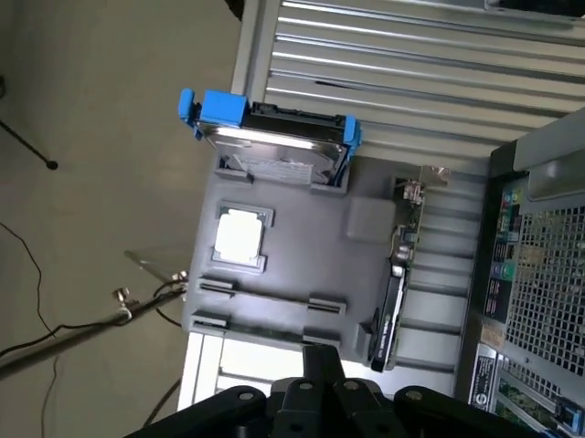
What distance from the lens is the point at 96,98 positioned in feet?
4.171

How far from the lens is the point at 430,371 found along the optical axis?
362mm

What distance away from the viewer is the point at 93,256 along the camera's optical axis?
4.058ft

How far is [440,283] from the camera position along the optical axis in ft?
1.209

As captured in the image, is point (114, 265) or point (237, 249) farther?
point (114, 265)

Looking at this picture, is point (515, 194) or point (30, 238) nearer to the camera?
point (515, 194)

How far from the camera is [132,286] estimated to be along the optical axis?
4.023ft

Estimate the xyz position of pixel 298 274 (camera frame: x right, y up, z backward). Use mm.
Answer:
(7, -52, -367)

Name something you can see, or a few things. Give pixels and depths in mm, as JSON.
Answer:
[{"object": "loose CPU", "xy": [239, 234], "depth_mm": 358}, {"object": "blue carrier", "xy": [271, 138], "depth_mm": 228}]

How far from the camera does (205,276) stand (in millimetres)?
361

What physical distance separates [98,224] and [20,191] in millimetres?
313

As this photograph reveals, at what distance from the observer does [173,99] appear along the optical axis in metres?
1.264

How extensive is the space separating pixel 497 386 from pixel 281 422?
1.108ft

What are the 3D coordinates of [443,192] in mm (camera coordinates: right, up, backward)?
(159, 33, -374)

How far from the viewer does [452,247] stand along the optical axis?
14.55 inches

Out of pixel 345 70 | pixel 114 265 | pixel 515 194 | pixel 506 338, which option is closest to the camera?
pixel 506 338

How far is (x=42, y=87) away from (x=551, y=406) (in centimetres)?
162.0

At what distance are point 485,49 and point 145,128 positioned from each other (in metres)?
1.147
